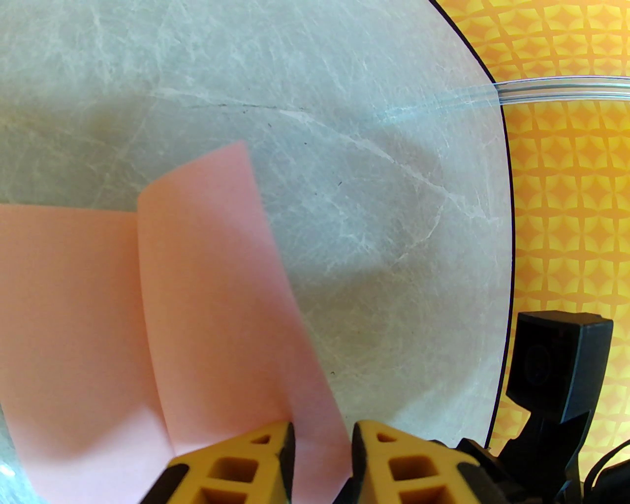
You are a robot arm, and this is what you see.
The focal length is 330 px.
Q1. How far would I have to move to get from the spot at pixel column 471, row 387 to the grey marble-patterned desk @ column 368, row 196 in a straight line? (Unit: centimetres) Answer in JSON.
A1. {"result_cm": 29.3}

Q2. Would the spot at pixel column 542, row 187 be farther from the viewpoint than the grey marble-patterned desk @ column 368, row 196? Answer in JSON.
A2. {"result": true}

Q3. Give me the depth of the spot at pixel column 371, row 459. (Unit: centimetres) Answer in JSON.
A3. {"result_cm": 6.6}

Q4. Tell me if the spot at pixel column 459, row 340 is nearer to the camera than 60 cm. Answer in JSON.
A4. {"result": true}

